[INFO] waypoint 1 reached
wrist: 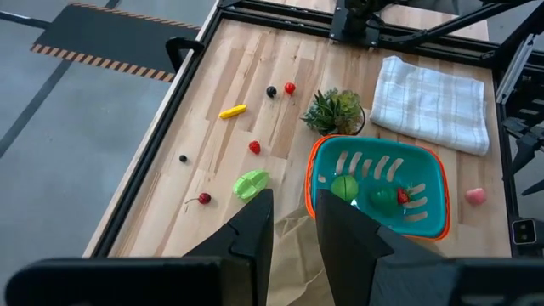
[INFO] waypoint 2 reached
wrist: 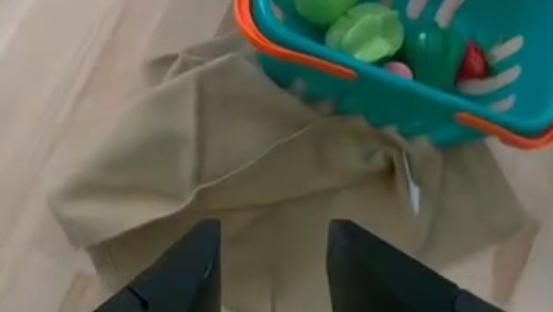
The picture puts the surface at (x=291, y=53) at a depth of 0.328 m.
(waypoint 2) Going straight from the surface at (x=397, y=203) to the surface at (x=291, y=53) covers 0.152 m.
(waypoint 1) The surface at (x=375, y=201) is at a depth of 0.522 m.
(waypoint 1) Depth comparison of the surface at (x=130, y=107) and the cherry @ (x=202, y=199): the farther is the surface at (x=130, y=107).
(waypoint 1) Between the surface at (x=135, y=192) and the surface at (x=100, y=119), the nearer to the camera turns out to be the surface at (x=135, y=192).
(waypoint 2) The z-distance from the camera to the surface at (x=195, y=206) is 0.343 m.
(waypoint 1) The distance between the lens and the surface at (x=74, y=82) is 1.779 m.
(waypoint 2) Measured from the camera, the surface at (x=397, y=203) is 0.411 m away.
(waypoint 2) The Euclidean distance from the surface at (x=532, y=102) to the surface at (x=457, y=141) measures 0.058 m.
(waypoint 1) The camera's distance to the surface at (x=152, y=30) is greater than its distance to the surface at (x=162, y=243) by 1.470 m.
